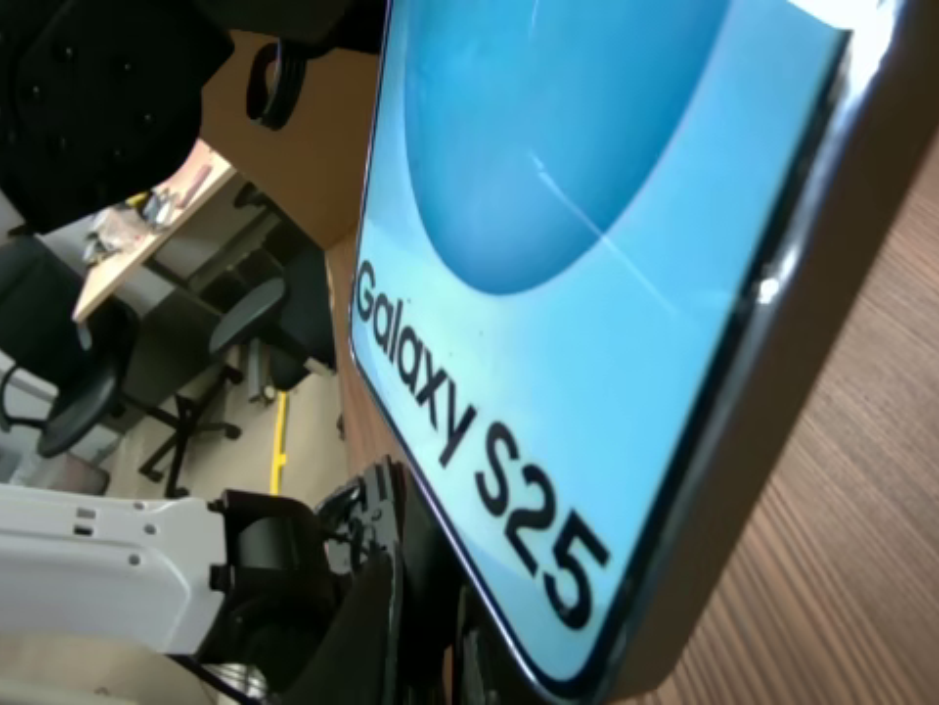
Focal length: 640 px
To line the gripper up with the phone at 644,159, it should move 1.5cm right and 6.5cm up.
